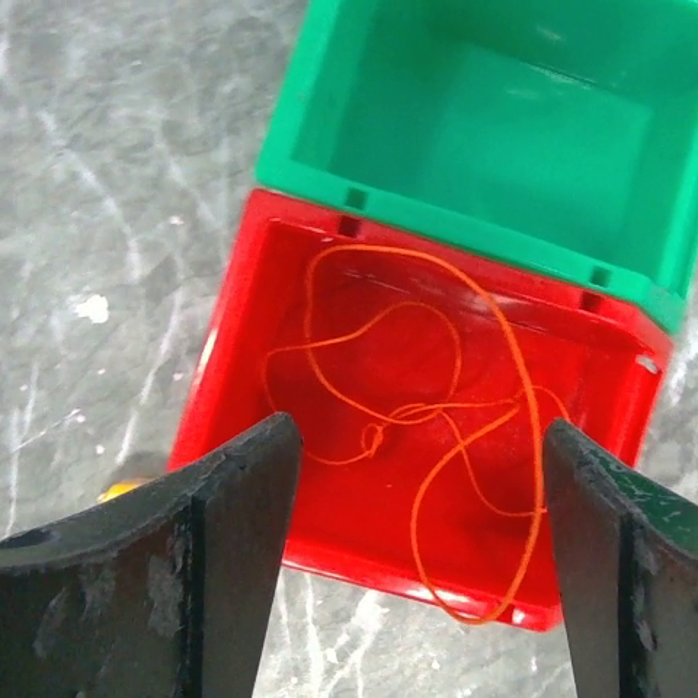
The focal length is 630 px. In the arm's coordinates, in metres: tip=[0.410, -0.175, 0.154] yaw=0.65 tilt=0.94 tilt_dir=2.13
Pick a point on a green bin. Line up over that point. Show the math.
Green bin: pixel (512, 124)
Going straight down, the gripper lands at: (395, 404)
Offset right in the image ≈ 0.053 m
Offset up in the image ≈ 0.133 m
Image right, in the arm's axes = (cos(yaw), sin(yaw)) = (cos(0.65), sin(0.65)) = (0.796, 0.605)
Image up, in the arm's axes = (-sin(yaw), cos(yaw)) = (-0.605, 0.796)
Move = offset right · image right + offset up · image up = 0.053 · (0.796, 0.605) + 0.133 · (-0.605, 0.796) = (-0.038, 0.138) m
Target = tip + move = (0.410, -0.175) + (-0.038, 0.138) = (0.372, -0.037) m
Distance to move = √((-0.038)² + 0.138²) = 0.143 m
Lined up before moving (within 0.02 m)? 0.143 ≥ 0.02, so no
